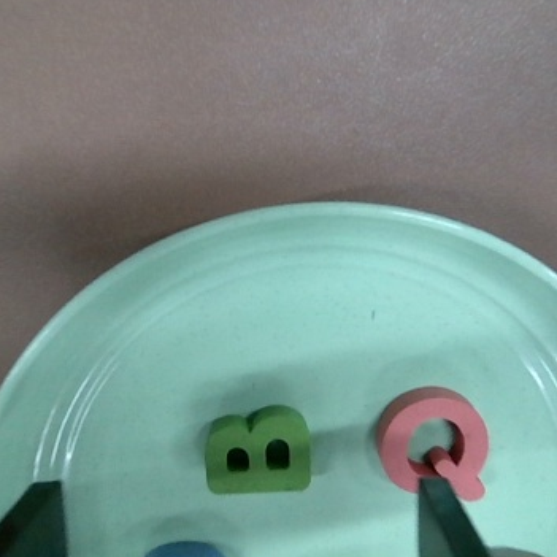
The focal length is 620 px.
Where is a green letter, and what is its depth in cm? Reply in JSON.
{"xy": [257, 454], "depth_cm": 17.8}
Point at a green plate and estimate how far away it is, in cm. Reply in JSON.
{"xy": [326, 311], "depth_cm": 17.7}
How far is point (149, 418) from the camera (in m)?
0.182
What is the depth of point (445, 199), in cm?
17.6
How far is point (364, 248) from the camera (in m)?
0.167
